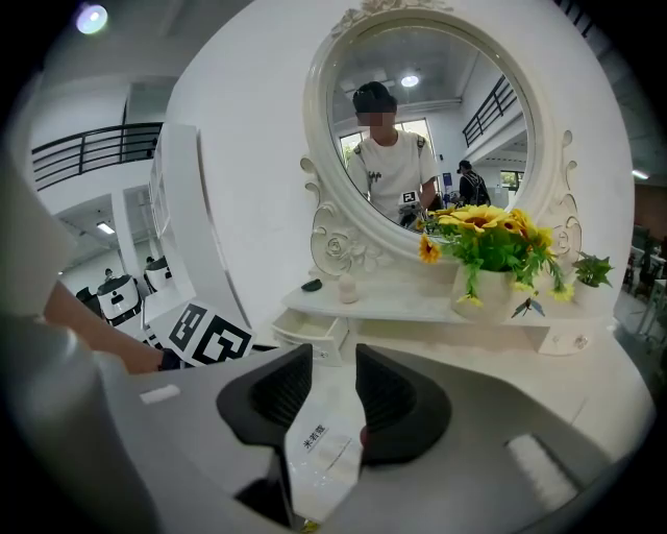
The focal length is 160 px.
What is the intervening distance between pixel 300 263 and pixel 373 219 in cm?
36.3

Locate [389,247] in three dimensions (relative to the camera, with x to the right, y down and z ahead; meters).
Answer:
(0.118, -0.040, 0.315)

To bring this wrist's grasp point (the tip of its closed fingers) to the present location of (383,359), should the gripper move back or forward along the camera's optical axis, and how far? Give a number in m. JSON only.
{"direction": "back", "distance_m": 0.024}

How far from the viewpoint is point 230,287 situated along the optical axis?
40.42 inches

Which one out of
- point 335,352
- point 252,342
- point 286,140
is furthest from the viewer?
point 286,140

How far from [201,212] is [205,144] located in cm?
44.7

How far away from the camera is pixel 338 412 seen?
18.3 centimetres

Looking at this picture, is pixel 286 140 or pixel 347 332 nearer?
pixel 347 332

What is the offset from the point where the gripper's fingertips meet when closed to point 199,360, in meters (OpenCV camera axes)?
(-0.122, 0.038, 0.005)

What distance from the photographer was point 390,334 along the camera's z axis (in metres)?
0.319

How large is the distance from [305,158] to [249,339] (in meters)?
0.375

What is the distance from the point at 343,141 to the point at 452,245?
1.016 feet

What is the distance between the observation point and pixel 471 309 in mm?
175

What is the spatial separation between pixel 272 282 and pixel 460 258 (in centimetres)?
74.1

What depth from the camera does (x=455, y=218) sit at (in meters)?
0.183

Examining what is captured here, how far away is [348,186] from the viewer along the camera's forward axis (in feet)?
1.020

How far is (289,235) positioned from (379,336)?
45.7 centimetres

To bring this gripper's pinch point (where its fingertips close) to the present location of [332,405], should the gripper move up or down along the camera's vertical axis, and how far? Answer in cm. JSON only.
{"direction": "down", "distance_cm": 16.0}

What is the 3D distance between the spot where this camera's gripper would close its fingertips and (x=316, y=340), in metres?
0.169

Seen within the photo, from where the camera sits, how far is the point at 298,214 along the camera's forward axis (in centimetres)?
51.4

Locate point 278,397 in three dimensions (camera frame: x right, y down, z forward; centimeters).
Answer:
(-2.9, 7.0, 6.7)

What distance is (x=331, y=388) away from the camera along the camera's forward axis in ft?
0.736

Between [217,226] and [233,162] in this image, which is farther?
[217,226]

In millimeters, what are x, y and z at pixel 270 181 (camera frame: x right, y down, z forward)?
(-231, -317, 523)

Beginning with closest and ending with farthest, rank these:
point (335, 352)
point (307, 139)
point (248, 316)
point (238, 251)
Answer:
point (335, 352), point (307, 139), point (238, 251), point (248, 316)

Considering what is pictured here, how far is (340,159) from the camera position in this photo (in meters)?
0.307

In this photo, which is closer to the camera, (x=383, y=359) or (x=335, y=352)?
(x=383, y=359)
